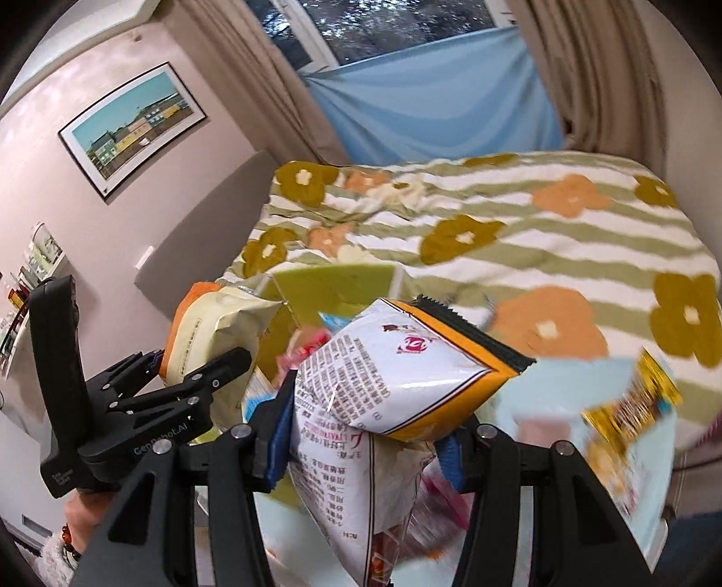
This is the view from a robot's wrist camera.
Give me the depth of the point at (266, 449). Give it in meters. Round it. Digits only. 0.07
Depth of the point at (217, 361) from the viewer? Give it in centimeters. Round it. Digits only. 15
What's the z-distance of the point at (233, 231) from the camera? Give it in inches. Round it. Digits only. 52
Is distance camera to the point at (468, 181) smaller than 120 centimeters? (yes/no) yes
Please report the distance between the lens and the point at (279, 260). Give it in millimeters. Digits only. 1046
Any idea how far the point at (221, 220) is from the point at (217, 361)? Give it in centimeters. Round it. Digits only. 136
